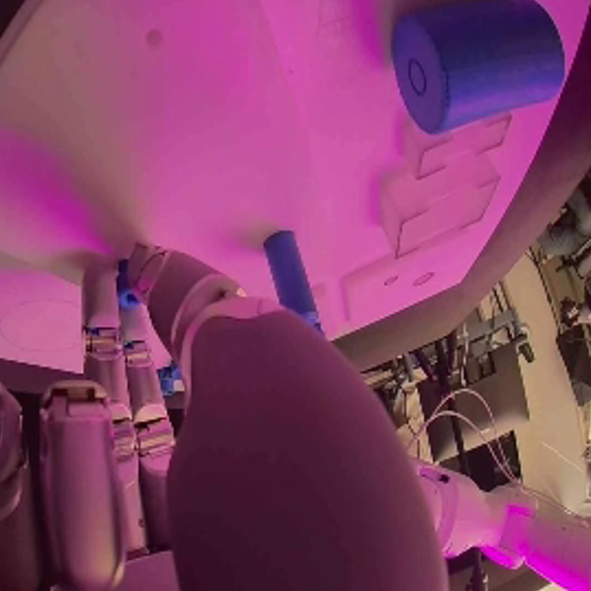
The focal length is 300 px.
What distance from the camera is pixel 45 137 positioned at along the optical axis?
0.206 feet

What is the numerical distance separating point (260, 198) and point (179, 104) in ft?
0.180

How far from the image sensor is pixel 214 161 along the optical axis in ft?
0.354

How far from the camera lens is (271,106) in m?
0.101

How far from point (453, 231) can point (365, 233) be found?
0.290 feet

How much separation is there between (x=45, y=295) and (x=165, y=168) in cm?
9.3

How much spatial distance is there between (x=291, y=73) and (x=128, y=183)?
6.3cm

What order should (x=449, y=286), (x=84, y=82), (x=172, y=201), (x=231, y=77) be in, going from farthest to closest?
(x=449, y=286) → (x=172, y=201) → (x=231, y=77) → (x=84, y=82)

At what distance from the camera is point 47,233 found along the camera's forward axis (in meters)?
0.085

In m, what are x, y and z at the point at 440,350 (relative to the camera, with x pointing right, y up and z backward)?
(0.461, -0.116, -0.903)

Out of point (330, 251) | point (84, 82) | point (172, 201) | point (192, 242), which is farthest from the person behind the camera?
point (330, 251)

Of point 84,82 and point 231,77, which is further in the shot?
point 231,77

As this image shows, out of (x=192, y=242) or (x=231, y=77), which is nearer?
(x=231, y=77)

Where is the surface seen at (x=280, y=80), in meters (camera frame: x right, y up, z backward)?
(-0.002, 0.058, -0.095)

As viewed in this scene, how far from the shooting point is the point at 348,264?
8.87 inches

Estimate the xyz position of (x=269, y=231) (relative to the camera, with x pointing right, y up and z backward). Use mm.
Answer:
(-13, 26, -154)

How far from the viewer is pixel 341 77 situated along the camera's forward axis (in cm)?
10.3

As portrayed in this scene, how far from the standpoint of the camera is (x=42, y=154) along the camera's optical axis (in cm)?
6.6

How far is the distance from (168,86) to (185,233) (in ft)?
0.191

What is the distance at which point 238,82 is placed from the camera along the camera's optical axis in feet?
0.292

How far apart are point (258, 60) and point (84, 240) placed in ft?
0.275

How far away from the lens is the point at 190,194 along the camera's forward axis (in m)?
0.112

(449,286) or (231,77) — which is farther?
(449,286)
